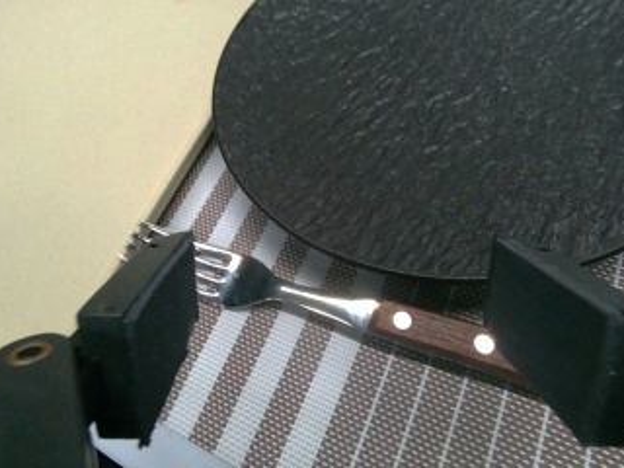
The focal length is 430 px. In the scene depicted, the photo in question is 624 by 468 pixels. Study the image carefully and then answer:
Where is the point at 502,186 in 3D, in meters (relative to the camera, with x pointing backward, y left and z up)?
(-0.163, -0.072, 0.018)

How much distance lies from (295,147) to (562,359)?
0.134 metres

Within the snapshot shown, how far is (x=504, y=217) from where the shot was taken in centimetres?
15.5

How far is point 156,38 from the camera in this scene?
10.18 inches

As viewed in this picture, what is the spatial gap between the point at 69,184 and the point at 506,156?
210mm

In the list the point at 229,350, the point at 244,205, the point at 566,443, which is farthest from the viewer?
the point at 244,205

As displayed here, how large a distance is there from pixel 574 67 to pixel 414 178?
0.283 ft

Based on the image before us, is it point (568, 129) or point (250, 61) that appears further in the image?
point (250, 61)

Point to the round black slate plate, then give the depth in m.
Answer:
(492, 117), 0.180 m

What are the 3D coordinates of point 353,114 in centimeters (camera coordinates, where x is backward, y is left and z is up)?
(-19.2, -1.9, 5.4)

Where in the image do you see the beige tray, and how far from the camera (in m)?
(6,147), 0.240 m

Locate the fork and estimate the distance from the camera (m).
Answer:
(348, 314), 0.159 m

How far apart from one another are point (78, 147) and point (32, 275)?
7.5cm

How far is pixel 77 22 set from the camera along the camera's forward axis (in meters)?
0.282

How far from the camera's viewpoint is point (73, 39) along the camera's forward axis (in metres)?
0.274

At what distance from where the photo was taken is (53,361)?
2.40 inches

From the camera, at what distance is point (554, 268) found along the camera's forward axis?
0.081 m

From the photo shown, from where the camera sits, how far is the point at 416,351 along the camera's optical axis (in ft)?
0.503

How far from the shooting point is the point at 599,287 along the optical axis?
74 millimetres

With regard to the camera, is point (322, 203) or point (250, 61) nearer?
point (322, 203)
